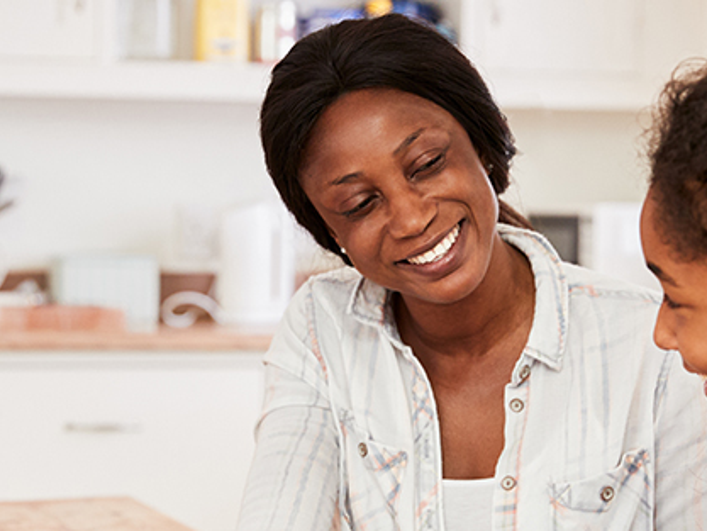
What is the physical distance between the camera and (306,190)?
4.29 ft

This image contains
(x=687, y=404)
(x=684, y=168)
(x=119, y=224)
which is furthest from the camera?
(x=119, y=224)

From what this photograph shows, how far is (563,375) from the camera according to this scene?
50.9 inches

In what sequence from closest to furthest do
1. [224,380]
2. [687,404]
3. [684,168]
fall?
[684,168] < [687,404] < [224,380]

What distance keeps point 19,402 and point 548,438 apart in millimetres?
1737

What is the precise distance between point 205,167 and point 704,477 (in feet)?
7.80

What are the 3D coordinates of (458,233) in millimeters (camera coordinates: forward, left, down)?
(1260, -115, -35)

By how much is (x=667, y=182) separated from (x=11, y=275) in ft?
8.95

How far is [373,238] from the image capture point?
49.1 inches

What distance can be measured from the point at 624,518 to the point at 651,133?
53 centimetres

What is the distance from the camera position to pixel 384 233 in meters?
1.24

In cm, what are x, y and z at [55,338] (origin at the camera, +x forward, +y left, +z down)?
(270, 68, 17)

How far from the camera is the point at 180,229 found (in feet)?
10.8

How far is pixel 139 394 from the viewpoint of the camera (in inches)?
108

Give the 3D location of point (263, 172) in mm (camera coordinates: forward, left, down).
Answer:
(3415, 263, -273)

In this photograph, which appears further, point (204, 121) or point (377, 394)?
point (204, 121)

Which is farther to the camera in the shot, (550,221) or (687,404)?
(550,221)

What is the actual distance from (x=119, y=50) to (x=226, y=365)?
92cm

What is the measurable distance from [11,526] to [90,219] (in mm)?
2174

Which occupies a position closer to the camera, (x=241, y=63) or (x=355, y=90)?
(x=355, y=90)

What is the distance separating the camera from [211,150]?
3.38m

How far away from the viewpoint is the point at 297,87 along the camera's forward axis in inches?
50.2

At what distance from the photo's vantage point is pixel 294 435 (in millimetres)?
1262
